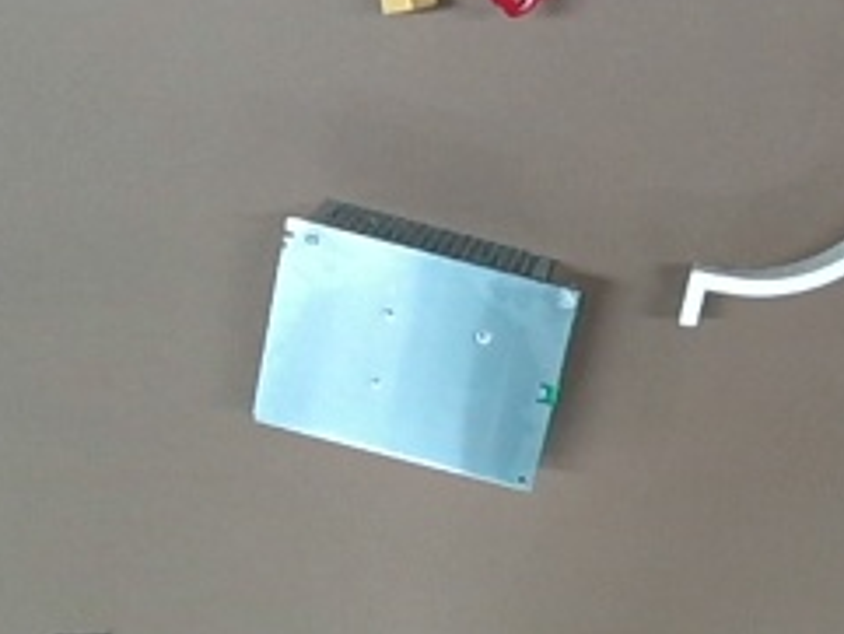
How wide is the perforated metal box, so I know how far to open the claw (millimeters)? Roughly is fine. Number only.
130
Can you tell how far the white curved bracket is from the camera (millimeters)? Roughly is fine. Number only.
586
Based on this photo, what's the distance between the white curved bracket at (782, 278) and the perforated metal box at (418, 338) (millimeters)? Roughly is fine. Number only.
160
